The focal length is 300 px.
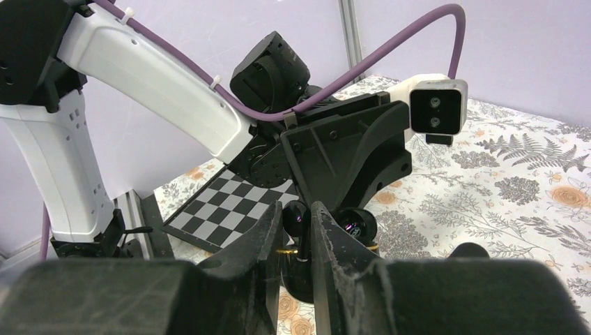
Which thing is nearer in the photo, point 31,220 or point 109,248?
point 109,248

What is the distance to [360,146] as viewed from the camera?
0.684 feet

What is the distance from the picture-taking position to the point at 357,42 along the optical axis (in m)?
0.89

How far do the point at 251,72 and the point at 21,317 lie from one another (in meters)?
0.27

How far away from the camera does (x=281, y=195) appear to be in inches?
21.76

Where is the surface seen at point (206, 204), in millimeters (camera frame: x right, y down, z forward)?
(-179, 66, 589)

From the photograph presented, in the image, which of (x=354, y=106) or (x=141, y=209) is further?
(x=141, y=209)

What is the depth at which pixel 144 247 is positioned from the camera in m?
0.57

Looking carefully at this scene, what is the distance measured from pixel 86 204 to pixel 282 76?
0.955 feet

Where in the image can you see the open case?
[300, 282]

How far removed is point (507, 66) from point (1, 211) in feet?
3.50

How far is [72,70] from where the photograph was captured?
311 mm

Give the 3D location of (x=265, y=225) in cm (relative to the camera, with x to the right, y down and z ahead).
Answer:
(-1.2, 1.9, 10.7)

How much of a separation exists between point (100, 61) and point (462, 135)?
1.953 feet

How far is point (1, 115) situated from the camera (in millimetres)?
286

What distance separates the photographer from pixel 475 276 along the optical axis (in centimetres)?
3.2

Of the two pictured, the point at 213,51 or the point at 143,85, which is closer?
the point at 143,85

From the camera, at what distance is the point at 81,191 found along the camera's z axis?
356 millimetres
